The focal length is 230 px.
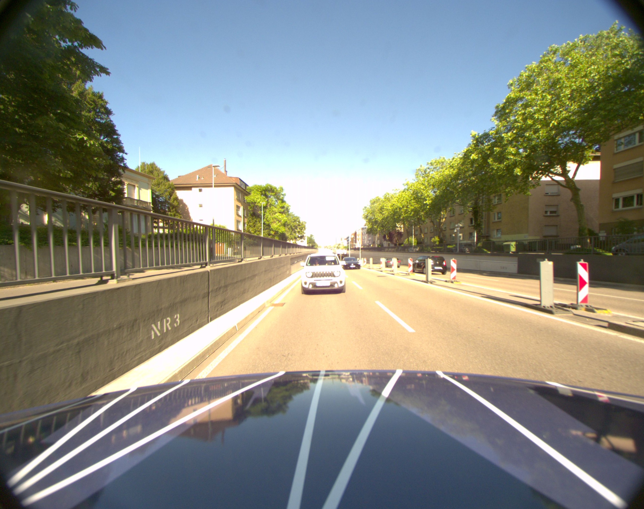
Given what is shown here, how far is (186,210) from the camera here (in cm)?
4130

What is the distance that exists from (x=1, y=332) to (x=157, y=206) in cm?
3959

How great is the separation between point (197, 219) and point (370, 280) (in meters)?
37.8

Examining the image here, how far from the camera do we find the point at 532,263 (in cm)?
1538

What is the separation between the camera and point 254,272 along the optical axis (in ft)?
26.2

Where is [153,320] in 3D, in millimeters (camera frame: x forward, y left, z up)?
(3226, 2415, -902)

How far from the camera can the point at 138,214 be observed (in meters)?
27.0

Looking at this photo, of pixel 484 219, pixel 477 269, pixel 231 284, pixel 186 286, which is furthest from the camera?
pixel 484 219

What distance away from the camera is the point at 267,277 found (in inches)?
382

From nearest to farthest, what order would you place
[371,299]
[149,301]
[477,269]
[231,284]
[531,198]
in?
[149,301] → [231,284] → [371,299] → [477,269] → [531,198]

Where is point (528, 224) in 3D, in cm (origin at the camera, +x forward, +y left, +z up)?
(3086, -2803, 437)

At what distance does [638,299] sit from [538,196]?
3054cm

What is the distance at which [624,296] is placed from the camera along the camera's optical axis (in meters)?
8.61

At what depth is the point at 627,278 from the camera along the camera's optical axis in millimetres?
10609

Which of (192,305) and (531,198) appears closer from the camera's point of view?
(192,305)

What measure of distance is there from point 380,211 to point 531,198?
39.2 metres

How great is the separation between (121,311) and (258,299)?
5.58 m

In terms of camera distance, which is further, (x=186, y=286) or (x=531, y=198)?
(x=531, y=198)

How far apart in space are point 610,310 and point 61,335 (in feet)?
36.5

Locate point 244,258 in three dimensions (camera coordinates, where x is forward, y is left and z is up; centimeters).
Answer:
(793, 278, -4)

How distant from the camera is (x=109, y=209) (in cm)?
1826

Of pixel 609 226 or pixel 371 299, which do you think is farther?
pixel 609 226

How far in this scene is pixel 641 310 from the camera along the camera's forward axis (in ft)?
20.8
